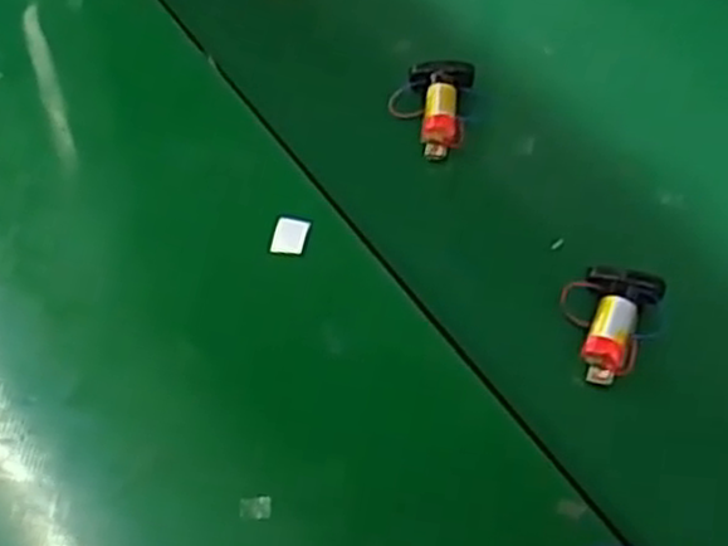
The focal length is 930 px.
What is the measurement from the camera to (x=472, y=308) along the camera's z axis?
0.443m

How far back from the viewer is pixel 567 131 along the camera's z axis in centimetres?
47.5

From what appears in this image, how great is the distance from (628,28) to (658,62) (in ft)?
0.093

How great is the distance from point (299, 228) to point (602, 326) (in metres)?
0.147

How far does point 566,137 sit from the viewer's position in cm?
47.1

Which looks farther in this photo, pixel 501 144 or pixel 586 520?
pixel 501 144

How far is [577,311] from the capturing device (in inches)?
16.33

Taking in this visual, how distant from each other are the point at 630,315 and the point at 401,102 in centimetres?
16.7

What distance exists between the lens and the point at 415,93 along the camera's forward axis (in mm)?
486

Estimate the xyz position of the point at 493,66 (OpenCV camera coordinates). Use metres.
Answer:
(0.070, -0.112, 0.507)

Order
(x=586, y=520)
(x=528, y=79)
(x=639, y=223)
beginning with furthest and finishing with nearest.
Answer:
(x=528, y=79)
(x=639, y=223)
(x=586, y=520)

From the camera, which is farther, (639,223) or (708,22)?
(708,22)

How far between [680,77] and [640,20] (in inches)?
1.71

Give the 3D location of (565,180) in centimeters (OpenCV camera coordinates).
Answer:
(9.8, -4.5, 45.8)

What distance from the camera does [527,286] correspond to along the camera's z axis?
1.445 feet

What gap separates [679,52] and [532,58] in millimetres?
77

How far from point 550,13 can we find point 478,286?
17.5 cm

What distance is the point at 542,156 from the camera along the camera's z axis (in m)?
0.468

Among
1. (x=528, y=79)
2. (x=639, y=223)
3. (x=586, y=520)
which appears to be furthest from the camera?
(x=528, y=79)

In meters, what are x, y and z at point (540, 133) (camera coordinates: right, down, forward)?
(0.089, -0.070, 0.475)

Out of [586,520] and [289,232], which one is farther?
[289,232]

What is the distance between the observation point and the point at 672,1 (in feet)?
1.710

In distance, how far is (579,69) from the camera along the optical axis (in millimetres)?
500
